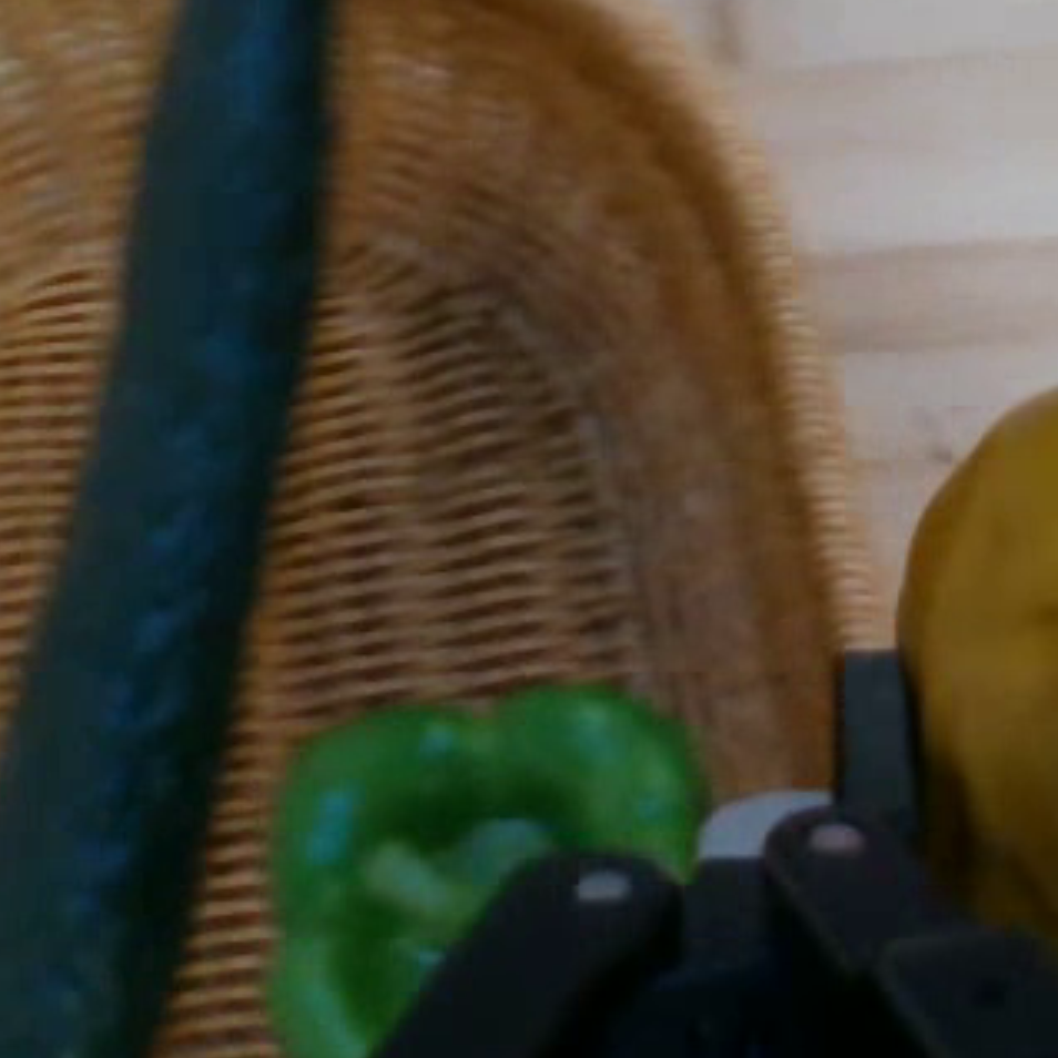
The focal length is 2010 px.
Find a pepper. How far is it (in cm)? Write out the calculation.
Pixel: (410, 813)
Edge pixels: (276, 946), (654, 709)
Span in pixels = sqrt((654 - 276)^2 + (946 - 709)^2) = 446 px
Actual span ≈ 6.5 cm
Distance from the camera = focal length * actual span / span in pixels = 2010 * 6.5 / 446 = 29.3 cm
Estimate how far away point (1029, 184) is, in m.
0.436
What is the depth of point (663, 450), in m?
0.404
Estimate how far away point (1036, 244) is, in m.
0.430
